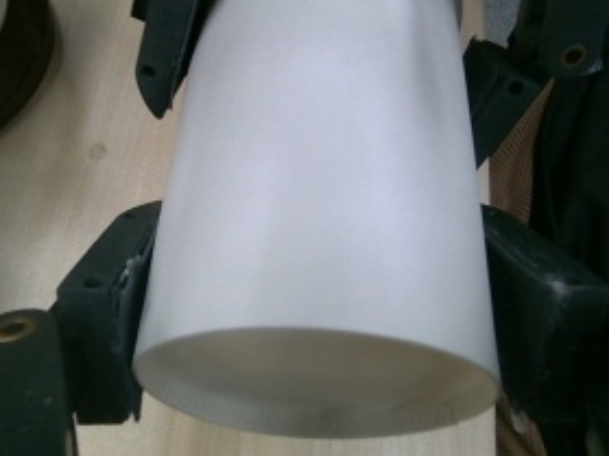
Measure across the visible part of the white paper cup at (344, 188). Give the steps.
Real size ≈ 4.6 cm
Endpoints: (169, 188), (476, 188)
Size in the image = 476 - 169 = 307 px
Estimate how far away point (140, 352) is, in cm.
6.5
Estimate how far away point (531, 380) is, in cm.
6.6
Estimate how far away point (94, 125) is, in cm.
16.8
